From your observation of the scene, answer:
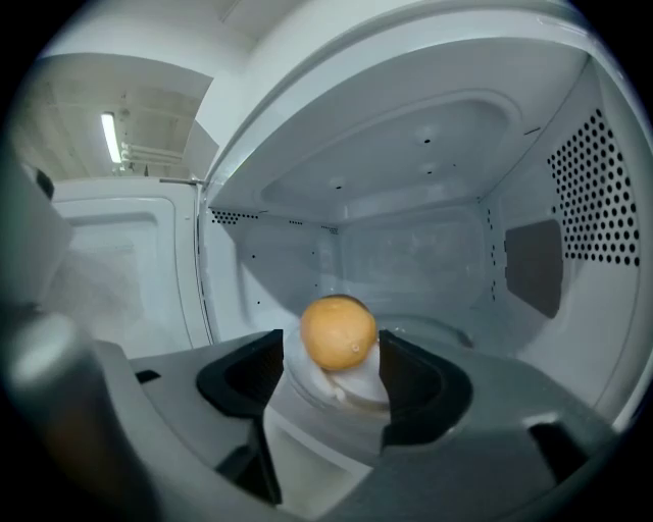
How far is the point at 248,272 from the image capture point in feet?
0.61

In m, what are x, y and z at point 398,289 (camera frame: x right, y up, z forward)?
(0.142, -0.066, 0.288)

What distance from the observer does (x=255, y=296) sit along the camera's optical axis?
0.19 m

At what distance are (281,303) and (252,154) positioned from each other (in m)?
0.20

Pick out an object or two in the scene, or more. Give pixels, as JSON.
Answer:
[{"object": "white dish", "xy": [342, 387]}, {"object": "orange", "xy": [338, 331]}]

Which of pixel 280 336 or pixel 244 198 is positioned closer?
pixel 280 336

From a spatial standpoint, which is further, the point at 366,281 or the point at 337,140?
the point at 366,281

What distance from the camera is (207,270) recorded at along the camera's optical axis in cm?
13.9

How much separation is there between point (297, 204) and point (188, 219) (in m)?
0.14

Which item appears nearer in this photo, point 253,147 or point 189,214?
point 253,147

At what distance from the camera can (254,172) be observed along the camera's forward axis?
0.10 metres

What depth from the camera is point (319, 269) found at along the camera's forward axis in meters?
0.31

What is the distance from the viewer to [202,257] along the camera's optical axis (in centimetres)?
13.7

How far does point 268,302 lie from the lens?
212mm

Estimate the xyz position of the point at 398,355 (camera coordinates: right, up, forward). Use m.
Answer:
(0.036, -0.051, 0.067)

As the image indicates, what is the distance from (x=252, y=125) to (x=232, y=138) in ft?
0.09

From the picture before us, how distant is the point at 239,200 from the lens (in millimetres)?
143

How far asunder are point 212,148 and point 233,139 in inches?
31.82
